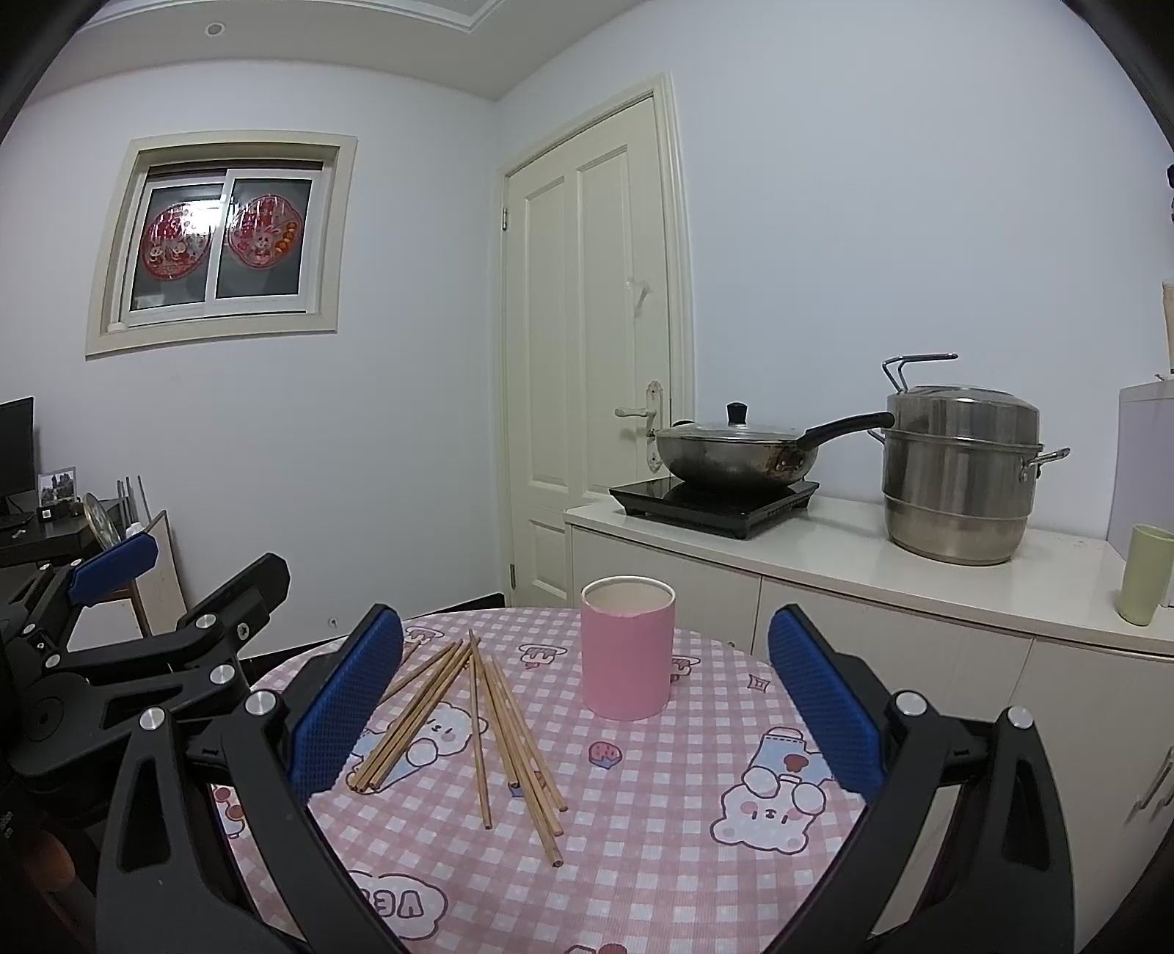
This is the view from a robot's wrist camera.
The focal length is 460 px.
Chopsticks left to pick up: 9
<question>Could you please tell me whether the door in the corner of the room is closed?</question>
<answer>Yes, the door is closed.</answer>
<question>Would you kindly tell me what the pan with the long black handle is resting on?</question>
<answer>A black cooktop on the counter</answer>
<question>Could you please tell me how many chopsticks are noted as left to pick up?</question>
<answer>There are 9 chopsticks left to pick up.</answer>
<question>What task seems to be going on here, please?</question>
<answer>Putting chopsticks into a cup</answer>
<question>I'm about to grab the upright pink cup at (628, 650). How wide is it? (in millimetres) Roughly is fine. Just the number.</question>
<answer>77</answer>
